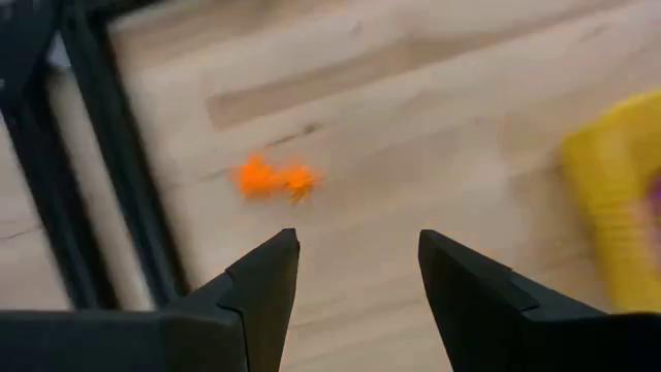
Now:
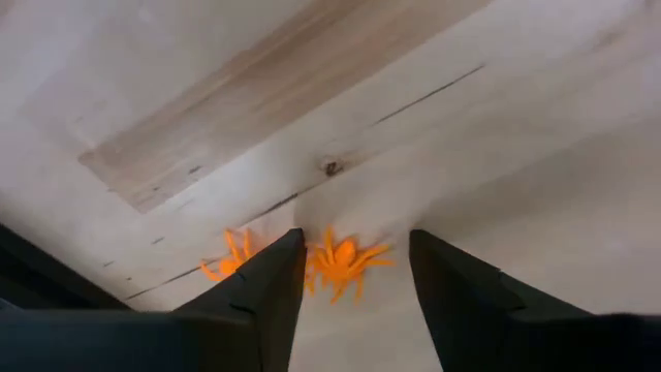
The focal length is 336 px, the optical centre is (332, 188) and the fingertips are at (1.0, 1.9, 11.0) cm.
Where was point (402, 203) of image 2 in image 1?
[337, 155]
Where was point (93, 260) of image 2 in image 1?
[167, 156]
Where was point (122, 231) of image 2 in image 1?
[199, 141]
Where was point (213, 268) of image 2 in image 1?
[233, 173]
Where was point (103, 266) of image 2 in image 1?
[172, 160]
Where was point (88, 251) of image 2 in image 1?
[168, 150]
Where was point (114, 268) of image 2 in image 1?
[176, 163]
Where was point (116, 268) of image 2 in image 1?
[177, 163]
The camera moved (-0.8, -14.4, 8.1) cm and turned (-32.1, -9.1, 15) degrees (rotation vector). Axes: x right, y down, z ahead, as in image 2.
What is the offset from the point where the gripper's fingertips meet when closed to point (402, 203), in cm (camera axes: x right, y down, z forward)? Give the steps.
Same point in image 1: (337, 155)
Lens distortion: small
Corrected for the turn = (337, 155) rotated by (32.1, 9.1, -15) degrees = (359, -81)
Shift in y = -81 - 203 = -284 px
Pixels from centre = -81 - 188 = -269 px
Depth = (focal length * move down - pixels from centre * move ahead) / shift = (336 * (-14.4) - (-269) * 8.1) / (-284) = (-4838.4 - (-2178.9)) / (-284) = -2659.5 / (-284) = 9.4 cm
Right of the camera = (x - centre x) * depth / focal length = (402 - 332) * 9.4 / 336 = 2.0 cm
Down from the camera = (y - centre y) * depth / focal length = (203 - 188) * 9.4 / 336 = 0.4 cm
From the fingertips = (right, down, depth) - fingertips = (2.0, 0.4, 9.4) - (1.0, 1.9, 11.0) = (1.0, -1.5, -1.6) cm
Between the fingers? no
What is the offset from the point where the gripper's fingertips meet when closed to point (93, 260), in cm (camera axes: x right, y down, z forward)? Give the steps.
Same point in image 1: (167, 156)
Lens distortion: small
Corrected for the turn = (167, 156) rotated by (32.1, 9.1, -15) degrees = (175, -8)
Shift in y = -8 - 260 = -268 px
Pixels from centre = -8 - 188 = -196 px
Depth = (focal length * move down - pixels from centre * move ahead) / shift = (336 * (-14.4) - (-196) * 8.1) / (-268) = (-4838.4 - (-1587.6)) / (-268) = -3250.8 / (-268) = 12.1 cm
Right of the camera = (x - centre x) * depth / focal length = (93 - 332) * 12.1 / 336 = -8.6 cm
Down from the camera = (y - centre y) * depth / focal length = (260 - 188) * 12.1 / 336 = 2.6 cm
From the fingertips = (right, down, depth) - fingertips = (-8.6, 2.6, 12.1) - (1.0, 1.9, 11.0) = (-9.6, 0.7, 1.1) cm
Between the fingers? no
